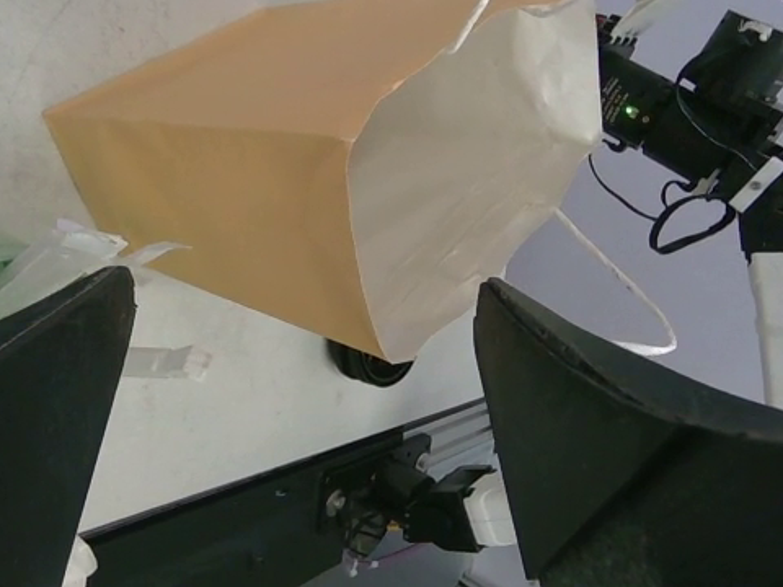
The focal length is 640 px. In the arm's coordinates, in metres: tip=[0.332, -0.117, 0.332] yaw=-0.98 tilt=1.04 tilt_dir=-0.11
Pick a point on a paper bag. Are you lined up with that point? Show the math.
Paper bag: pixel (426, 155)
Spot straight below the gripper: (92, 228)
Gap right in the image ≈ 0.275 m
Gap up in the image ≈ 0.007 m
Image right, in the arm's axes = (cos(yaw), sin(yaw)) = (cos(-0.98), sin(-0.98)) = (0.557, -0.830)
Image up, in the arm's axes = (-sin(yaw), cos(yaw)) = (0.830, 0.557)
Move = gap right · image right + gap up · image up = 0.275 · (0.557, -0.830) + 0.007 · (0.830, 0.557) = (0.159, -0.224) m
New position = tip + move = (0.332, -0.117) + (0.159, -0.224) = (0.491, -0.341) m
Length of the move = √(0.159² + (-0.224)²) = 0.275 m
Lined up (within 0.02 m)? 0.275 ≥ 0.02, so no
